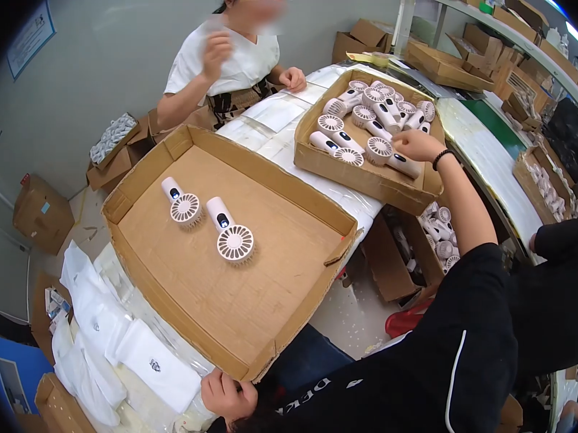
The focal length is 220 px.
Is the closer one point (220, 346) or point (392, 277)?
point (220, 346)

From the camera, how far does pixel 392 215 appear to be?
0.834 m

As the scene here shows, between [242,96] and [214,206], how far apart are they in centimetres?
51.5

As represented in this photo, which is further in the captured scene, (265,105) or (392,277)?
(392,277)

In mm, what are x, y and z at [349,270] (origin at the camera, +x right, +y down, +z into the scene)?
(314, 282, 1099)

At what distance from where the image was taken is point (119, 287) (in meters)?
0.358

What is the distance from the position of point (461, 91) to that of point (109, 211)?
4.855 feet

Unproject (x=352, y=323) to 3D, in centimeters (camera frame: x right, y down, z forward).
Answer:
(31.4, 53.7, 98.5)

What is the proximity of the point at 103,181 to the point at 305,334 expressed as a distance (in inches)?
70.90

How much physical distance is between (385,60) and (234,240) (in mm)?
1022

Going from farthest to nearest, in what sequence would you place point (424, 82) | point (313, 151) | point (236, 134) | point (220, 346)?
point (424, 82), point (236, 134), point (313, 151), point (220, 346)

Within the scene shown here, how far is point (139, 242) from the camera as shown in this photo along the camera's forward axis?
39.4 centimetres

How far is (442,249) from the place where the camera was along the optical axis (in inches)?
25.16

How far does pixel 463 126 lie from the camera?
23.24 inches

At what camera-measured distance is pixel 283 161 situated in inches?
19.18

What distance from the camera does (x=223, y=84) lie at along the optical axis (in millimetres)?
611

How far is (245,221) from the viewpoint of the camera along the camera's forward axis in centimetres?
41.3

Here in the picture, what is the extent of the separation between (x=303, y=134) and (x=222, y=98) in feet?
1.342

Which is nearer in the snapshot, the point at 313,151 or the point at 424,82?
the point at 313,151

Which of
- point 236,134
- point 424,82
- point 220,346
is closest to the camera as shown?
point 220,346

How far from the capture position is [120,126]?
3.899 feet

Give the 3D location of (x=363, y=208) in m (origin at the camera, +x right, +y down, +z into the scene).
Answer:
(0.149, -0.017, 0.429)

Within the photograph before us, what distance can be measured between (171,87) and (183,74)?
0.050 m
